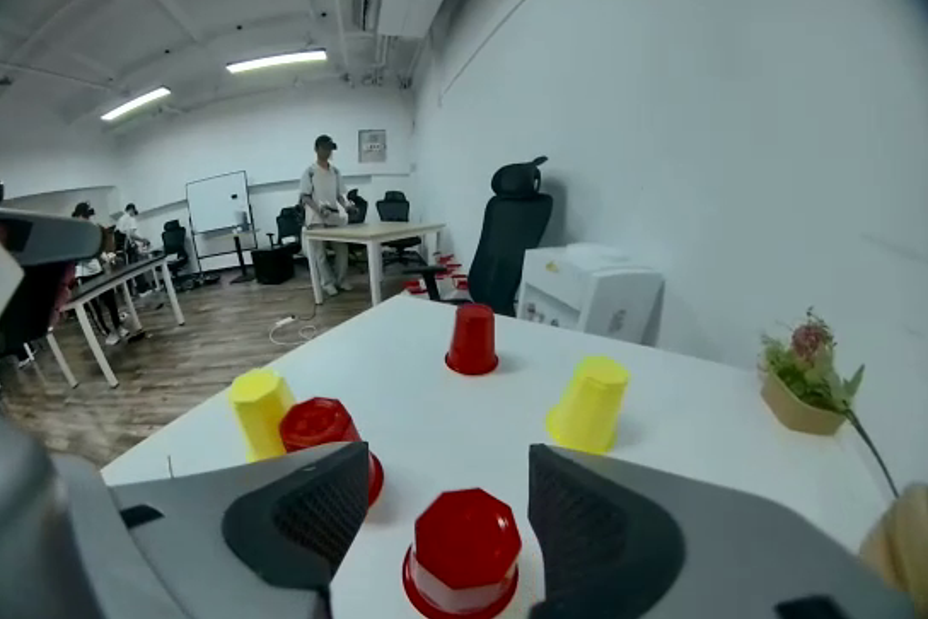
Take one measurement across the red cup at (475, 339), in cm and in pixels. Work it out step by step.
Physical size ≈ 5.4 cm
Opposite edges: (451, 339), (493, 339)
Size in the image = 493 - 451 = 42 px
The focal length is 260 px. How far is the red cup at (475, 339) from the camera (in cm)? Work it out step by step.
Distance from the camera = focal length * physical size / size in the image = 260 * 5.4 / 42 = 33.4 cm
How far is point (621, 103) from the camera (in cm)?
58.2
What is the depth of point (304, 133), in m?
3.387
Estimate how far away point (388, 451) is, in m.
0.220
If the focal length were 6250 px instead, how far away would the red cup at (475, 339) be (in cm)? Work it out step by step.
Distance from the camera = focal length * physical size / size in the image = 6250 * 5.4 / 42 = 803.6 cm
